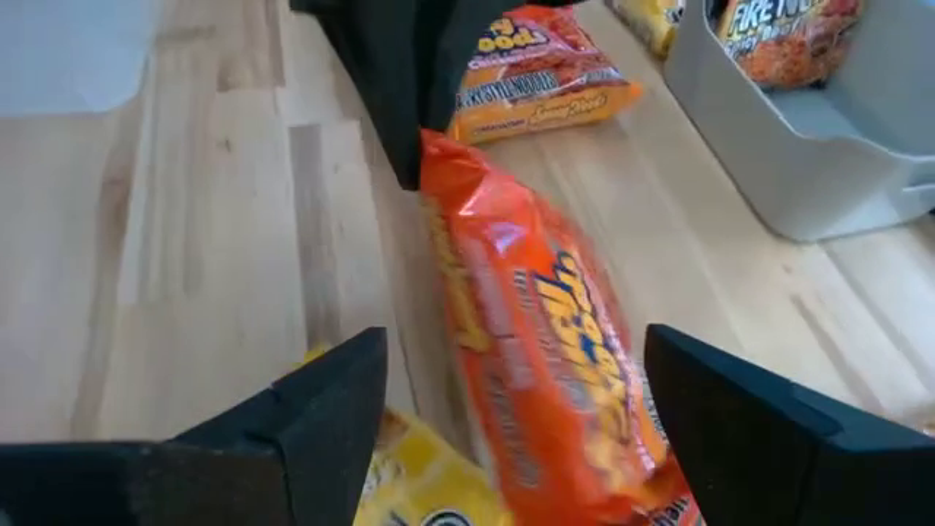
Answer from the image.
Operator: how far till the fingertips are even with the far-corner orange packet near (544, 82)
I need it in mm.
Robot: 222 mm.
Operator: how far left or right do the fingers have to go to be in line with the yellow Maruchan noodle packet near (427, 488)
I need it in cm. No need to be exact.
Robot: Left 3 cm.
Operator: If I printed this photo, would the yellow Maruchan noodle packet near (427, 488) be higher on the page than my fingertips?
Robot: No.
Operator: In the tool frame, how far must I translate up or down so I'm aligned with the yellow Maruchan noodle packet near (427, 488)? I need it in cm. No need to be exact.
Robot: Down 9 cm.
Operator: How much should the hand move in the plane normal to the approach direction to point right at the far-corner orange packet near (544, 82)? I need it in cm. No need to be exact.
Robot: Right 3 cm / up 6 cm.
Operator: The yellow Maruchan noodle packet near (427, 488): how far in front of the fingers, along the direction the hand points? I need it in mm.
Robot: 41 mm.
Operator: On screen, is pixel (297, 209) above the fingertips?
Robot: Yes.
